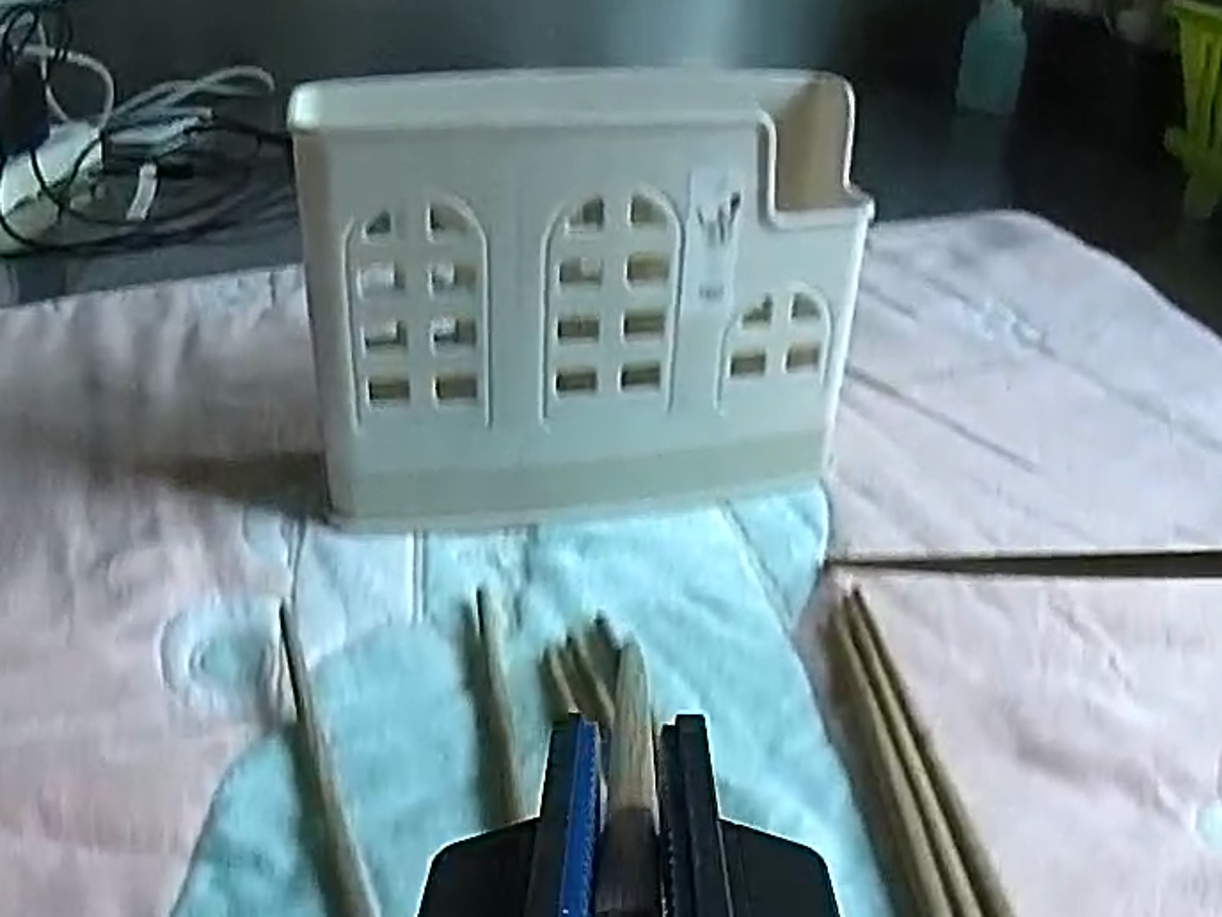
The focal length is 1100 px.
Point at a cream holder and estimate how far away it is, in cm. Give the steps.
Pixel: (583, 292)
Opposite edges: (309, 309), (861, 283)
Apparent size = sqrt((861 - 309)^2 + (309 - 283)^2) = 553 px
True size ≈ 18.8 cm
Distance = focal length * true size / apparent size = 1100 * 18.8 / 553 = 37.4 cm
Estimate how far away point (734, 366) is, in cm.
37.7
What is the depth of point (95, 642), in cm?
31.2
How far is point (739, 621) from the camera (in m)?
0.344
